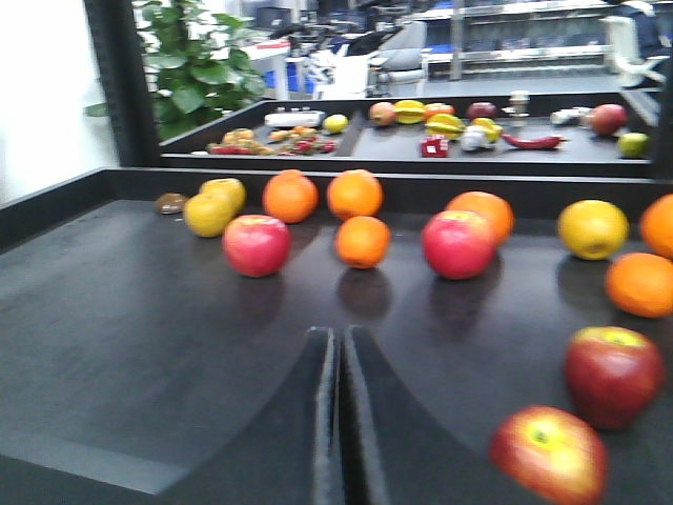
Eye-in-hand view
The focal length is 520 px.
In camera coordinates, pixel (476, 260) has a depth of 26.7 inches.
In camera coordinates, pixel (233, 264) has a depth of 29.3 inches.
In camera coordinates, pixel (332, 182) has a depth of 36.5 inches.
